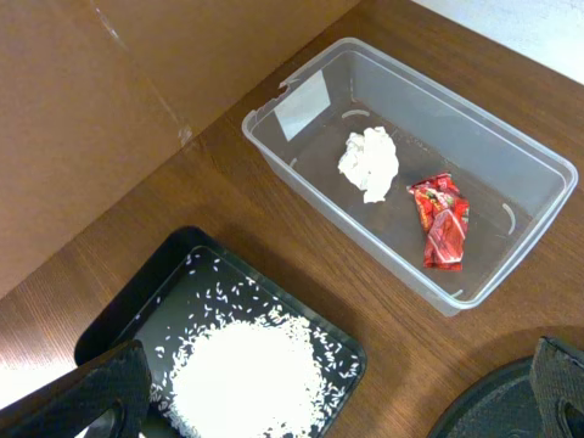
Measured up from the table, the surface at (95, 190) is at 40 mm.
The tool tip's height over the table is 333 mm.
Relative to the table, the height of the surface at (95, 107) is 130 mm.
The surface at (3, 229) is 77 mm above the table.
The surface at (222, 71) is 62 mm above the table.
